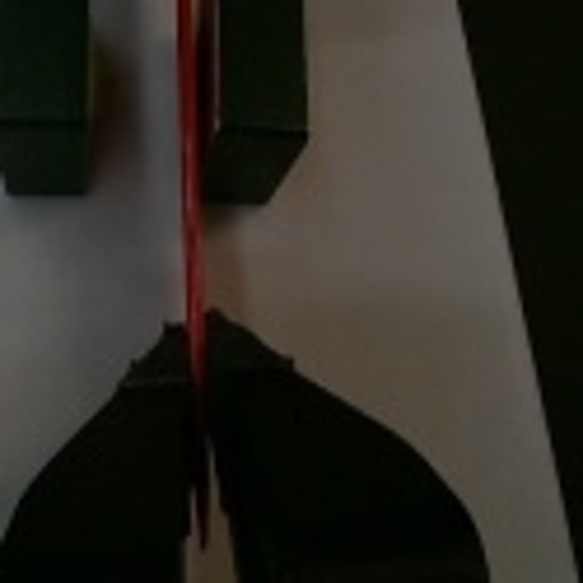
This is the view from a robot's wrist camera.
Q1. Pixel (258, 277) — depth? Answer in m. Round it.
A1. 0.17 m.

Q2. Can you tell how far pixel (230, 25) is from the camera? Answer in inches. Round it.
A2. 5 in.

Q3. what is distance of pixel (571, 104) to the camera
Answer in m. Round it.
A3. 0.20 m.

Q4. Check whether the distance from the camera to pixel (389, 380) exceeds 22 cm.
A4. No.

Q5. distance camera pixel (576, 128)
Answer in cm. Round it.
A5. 20 cm.

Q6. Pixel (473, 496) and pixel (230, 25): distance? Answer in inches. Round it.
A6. 4 in.

